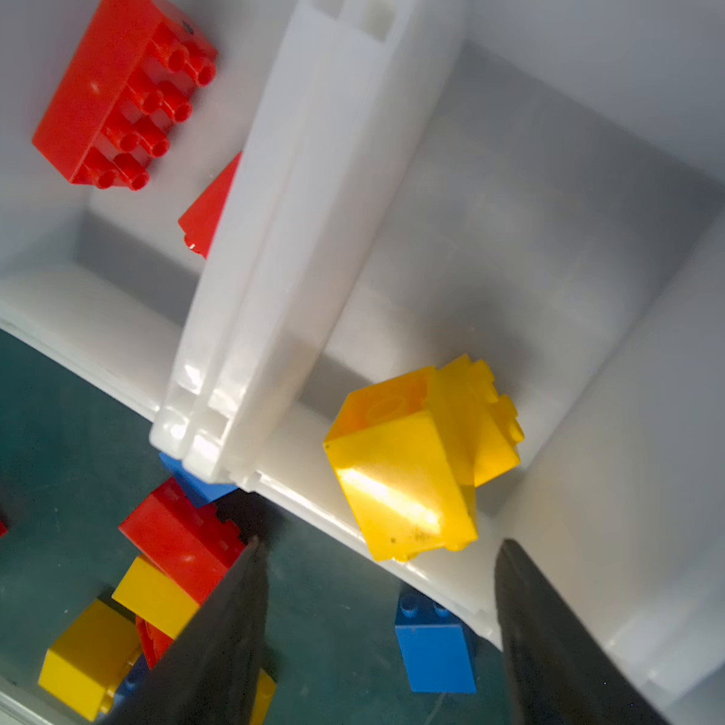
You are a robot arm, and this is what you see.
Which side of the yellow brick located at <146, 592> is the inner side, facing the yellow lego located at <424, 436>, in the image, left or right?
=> right
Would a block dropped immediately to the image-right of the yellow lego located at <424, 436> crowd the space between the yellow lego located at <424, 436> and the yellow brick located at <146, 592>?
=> no
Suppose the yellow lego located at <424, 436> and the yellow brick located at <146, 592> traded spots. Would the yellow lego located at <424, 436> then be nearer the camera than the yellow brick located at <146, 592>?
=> no
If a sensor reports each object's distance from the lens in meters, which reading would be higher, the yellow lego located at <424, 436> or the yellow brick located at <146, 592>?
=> the yellow brick
